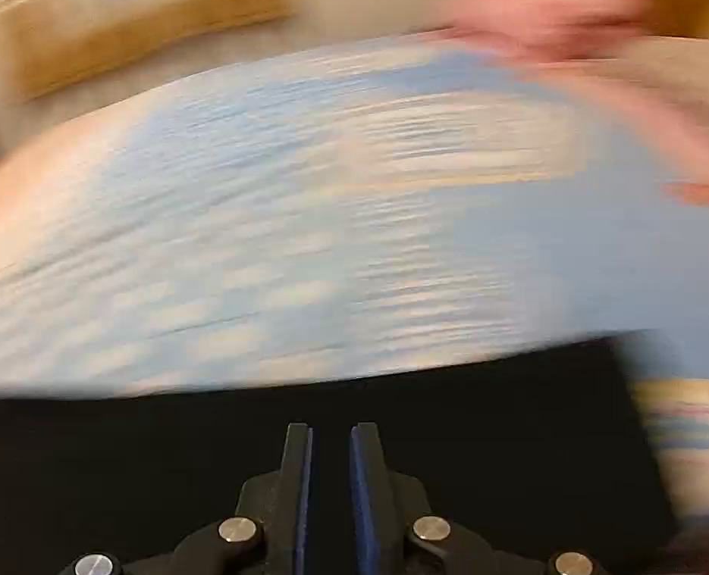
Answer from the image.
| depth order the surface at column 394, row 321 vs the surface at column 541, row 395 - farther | The surface at column 394, row 321 |
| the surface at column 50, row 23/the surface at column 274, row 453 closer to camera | The surface at column 274, row 453 |
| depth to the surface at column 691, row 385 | 8.6 inches |
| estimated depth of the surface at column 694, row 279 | 11.4 inches |
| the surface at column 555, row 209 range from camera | 15.1 inches |
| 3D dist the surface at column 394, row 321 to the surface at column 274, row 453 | 4.6 inches |
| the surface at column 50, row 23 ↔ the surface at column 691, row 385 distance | 101.7 inches |
